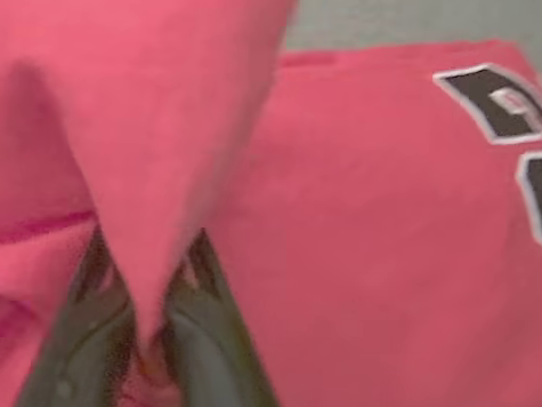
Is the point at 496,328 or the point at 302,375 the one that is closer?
the point at 302,375

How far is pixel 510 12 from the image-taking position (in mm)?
352

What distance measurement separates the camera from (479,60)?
28.8cm

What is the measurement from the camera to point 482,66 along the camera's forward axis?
11.12 inches

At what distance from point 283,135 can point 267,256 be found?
0.04 metres

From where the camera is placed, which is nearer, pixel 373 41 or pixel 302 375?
pixel 302 375

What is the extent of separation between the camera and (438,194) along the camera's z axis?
221 mm

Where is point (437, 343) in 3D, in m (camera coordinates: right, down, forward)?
(0.053, 0.045, 0.202)

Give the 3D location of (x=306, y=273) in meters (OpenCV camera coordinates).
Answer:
(0.011, 0.023, 0.195)

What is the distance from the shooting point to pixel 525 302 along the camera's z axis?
0.726ft

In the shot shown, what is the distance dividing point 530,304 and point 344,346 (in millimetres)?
75

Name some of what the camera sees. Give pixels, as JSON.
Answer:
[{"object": "garment", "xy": [118, 93]}]

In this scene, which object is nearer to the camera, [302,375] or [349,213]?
[302,375]

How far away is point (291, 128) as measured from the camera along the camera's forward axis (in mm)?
209

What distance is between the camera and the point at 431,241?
0.21 metres

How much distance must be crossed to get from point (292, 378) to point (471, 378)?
6.3cm

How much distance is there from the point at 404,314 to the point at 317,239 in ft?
0.12

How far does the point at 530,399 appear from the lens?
212mm
